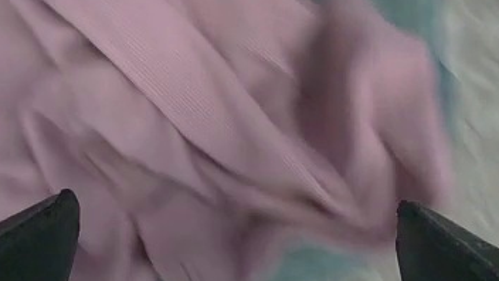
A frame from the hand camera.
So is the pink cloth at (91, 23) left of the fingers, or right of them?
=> Left
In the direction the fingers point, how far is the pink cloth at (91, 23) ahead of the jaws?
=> 8 cm
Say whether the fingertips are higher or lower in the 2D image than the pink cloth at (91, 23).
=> Lower
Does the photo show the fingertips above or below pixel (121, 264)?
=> Above
